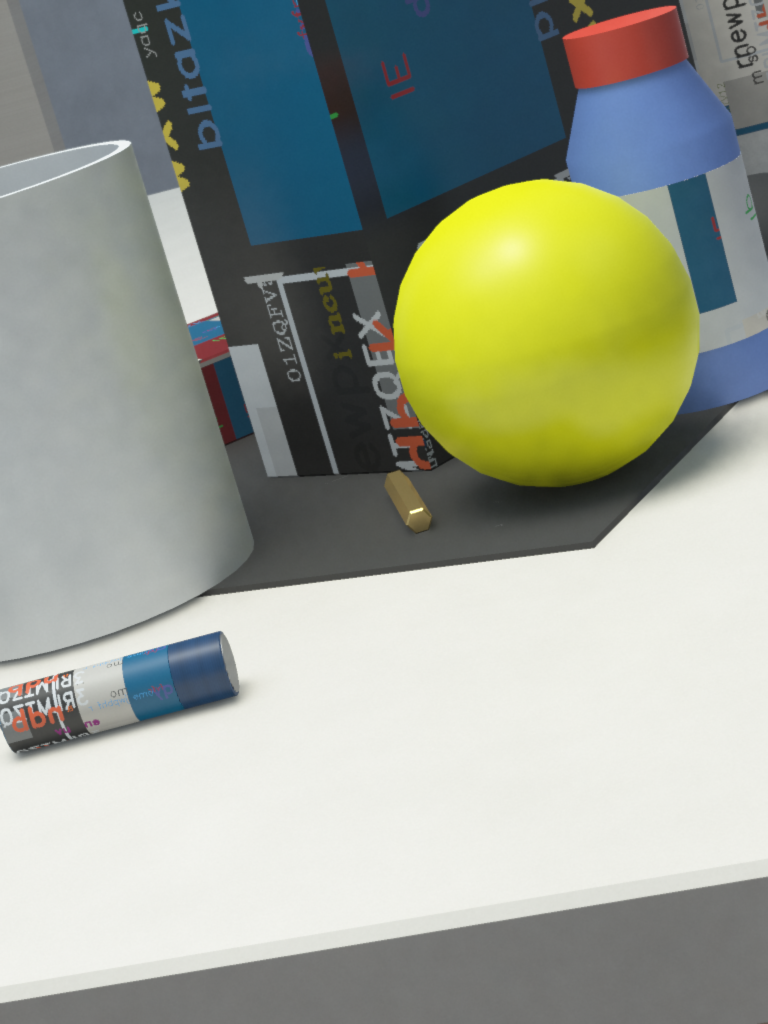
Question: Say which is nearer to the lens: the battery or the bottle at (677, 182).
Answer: The battery

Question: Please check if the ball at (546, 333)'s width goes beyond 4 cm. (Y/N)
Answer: Y

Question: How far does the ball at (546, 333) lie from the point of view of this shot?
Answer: About 56 cm

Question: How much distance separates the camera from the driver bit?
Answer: About 61 cm

